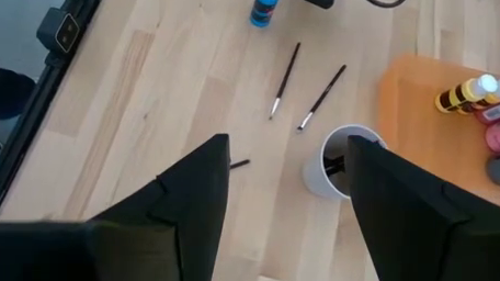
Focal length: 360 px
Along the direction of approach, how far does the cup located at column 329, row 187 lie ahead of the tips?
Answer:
24.2 centimetres
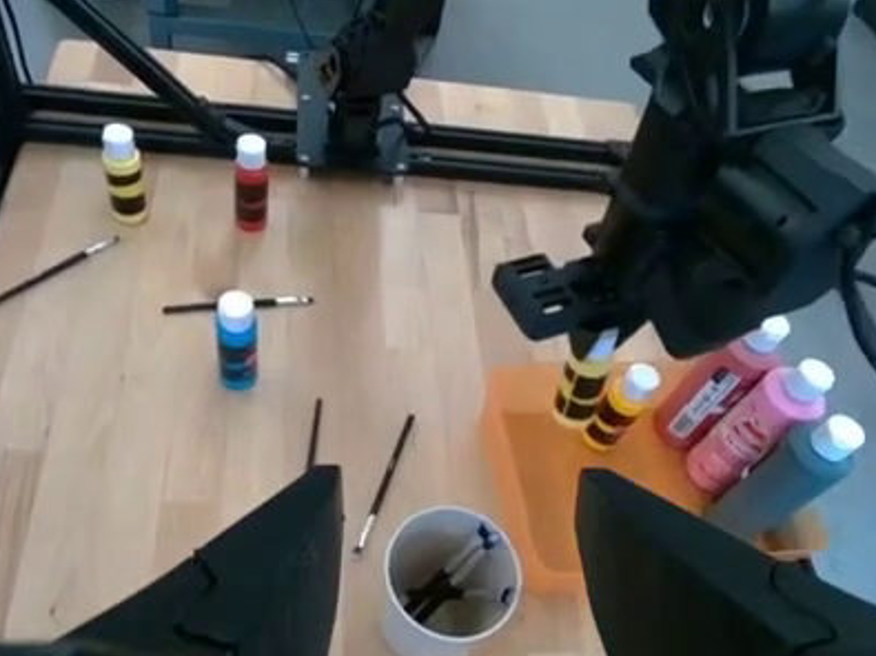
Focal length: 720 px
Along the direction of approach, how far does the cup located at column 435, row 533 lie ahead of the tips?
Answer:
31.5 centimetres
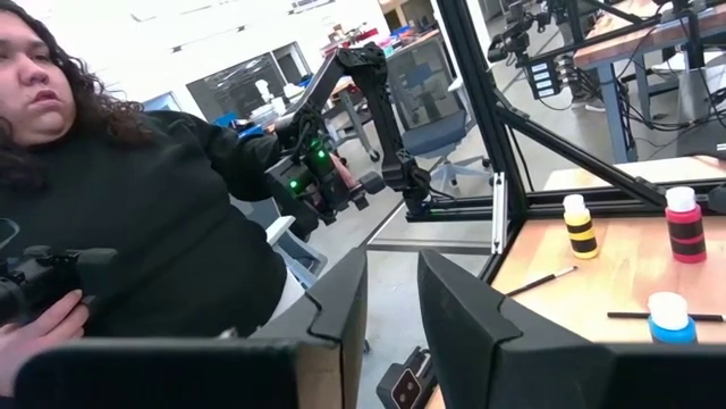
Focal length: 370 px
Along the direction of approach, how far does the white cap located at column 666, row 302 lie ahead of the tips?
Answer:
18.7 centimetres
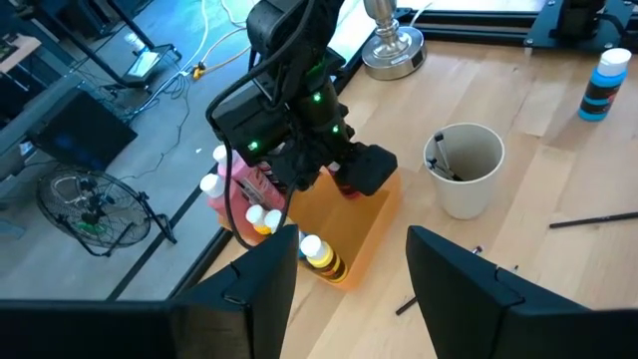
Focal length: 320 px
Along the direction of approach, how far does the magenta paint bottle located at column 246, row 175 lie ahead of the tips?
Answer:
36.1 centimetres
